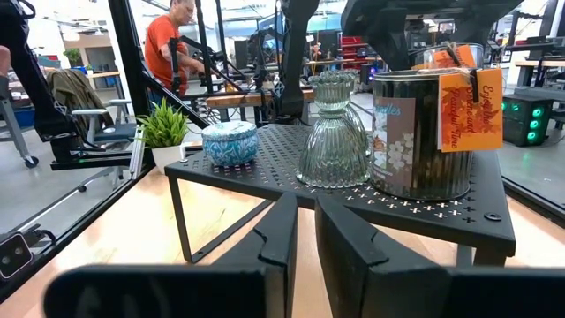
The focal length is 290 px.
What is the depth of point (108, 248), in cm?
41.6
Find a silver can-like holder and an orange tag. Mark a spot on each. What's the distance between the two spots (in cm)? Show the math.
Silver can-like holder: pixel (423, 132), depth: about 19.5 cm
Orange tag: pixel (467, 109), depth: about 18.0 cm
Offset in the image plane: about 2.5 cm
Depth offset = 19.5 - 18.0 = 1.5 cm
Total distance = sqrt(offset in the image plane^2 + depth offset^2) = sqrt(2.5^2 + 1.5^2) = 2.9 cm
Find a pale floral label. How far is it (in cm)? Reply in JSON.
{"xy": [394, 135], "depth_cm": 20.6}
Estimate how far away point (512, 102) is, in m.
3.186
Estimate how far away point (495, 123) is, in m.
0.179
